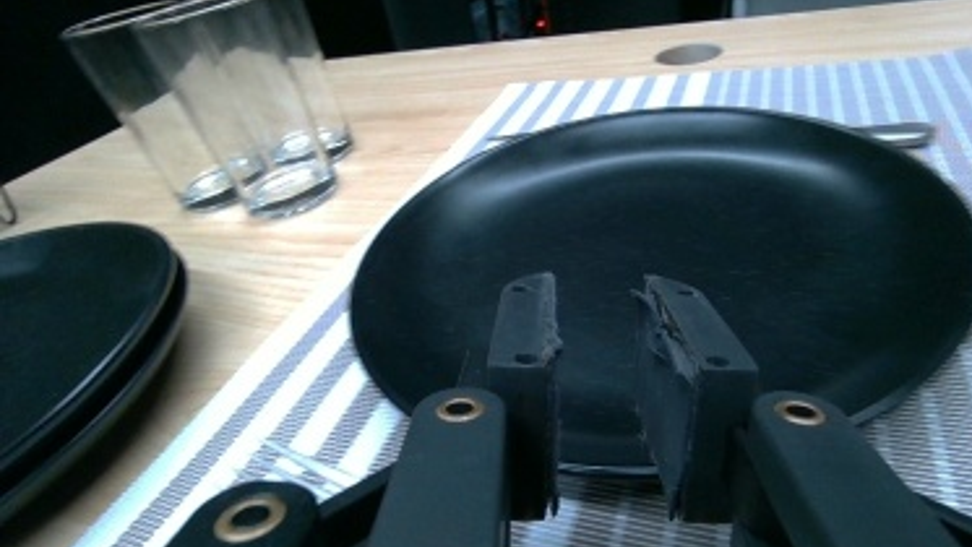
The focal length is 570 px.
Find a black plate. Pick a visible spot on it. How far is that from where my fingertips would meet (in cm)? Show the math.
Where the fingertips would meet: at (595, 338), depth ≈ 11.2 cm
Black plate: at (757, 207), depth ≈ 23.1 cm
Forward = object depth - fingertip depth = 23.1 - 11.2 = 11.9 cm
Right of the fingertips ≈ 7.5 cm
Down from the fingertips ≈ -4.7 cm
Total distance = √(forward² + right² + down²) = √(11.9² + 7.5² + (-4.7)²) = 14.8 cm
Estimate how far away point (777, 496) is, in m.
0.06
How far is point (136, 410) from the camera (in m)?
0.22
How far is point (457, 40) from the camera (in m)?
1.52
